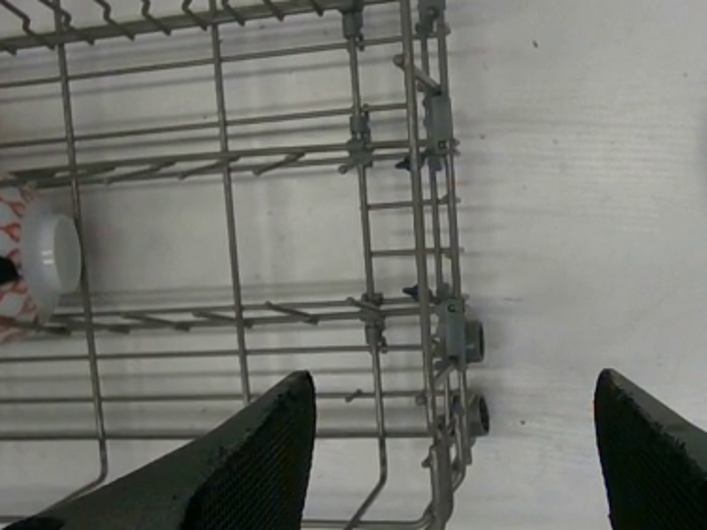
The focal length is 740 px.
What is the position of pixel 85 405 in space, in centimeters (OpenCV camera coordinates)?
(-18.7, 10.0, 55.2)

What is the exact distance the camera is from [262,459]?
4.26 inches

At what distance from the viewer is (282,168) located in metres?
0.497

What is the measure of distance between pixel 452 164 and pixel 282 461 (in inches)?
14.12

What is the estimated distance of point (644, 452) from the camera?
0.104 meters

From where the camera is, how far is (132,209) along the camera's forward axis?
531mm

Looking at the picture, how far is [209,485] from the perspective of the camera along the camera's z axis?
0.091 metres

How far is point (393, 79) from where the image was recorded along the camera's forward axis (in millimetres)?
469

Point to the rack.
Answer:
(412, 155)

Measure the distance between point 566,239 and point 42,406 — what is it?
390 millimetres

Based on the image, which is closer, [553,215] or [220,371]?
[553,215]

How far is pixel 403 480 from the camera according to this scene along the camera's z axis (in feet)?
1.593

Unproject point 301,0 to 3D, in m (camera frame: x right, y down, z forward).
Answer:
(-0.031, -0.165, 0.473)

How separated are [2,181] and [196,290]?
13.1 centimetres

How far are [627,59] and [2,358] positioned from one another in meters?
0.477

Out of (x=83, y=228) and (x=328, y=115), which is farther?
(x=83, y=228)

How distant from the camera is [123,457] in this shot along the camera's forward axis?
1.793 feet
